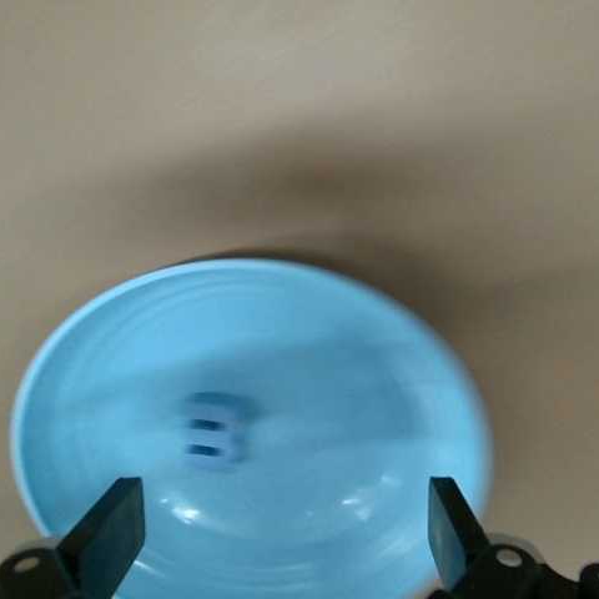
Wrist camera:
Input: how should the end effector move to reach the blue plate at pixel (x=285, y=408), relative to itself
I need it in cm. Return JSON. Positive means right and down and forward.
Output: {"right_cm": -0.4, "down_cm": -1.2, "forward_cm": 5.1}
